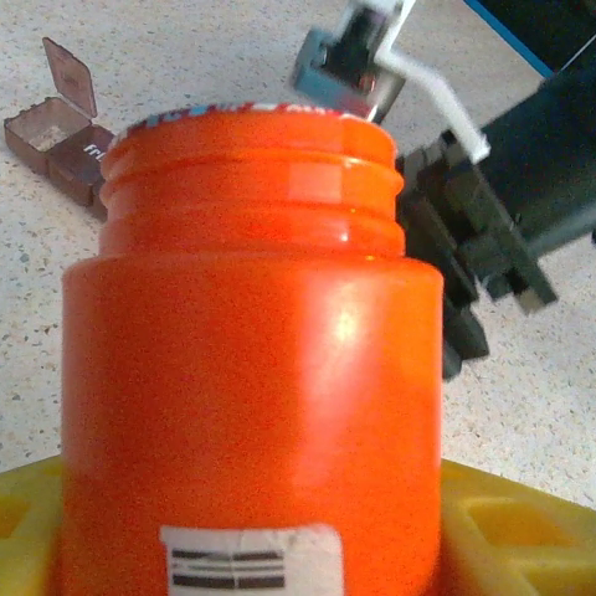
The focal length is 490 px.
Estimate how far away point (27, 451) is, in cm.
18.6
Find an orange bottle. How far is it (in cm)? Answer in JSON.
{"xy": [251, 328], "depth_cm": 4.8}
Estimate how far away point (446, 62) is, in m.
0.512
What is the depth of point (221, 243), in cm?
5.2
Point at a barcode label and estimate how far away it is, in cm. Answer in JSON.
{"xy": [296, 561], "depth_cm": 4.7}
